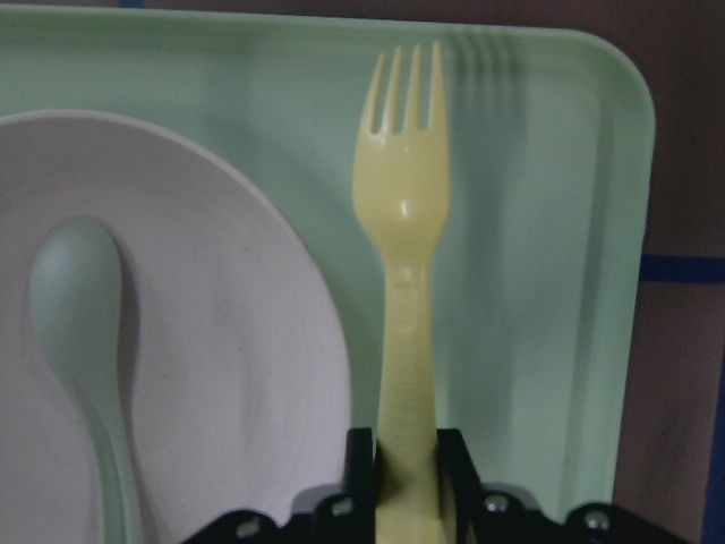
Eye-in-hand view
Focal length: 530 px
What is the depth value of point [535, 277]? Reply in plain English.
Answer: It's roughly 196 mm from the lens.
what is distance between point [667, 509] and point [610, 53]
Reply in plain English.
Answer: Straight line: 172 mm.
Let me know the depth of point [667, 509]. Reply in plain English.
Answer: It's about 202 mm away.
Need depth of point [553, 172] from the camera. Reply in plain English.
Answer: Looks like 192 mm.
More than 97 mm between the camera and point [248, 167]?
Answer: yes
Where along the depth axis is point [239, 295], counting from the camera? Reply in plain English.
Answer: Its depth is about 200 mm.
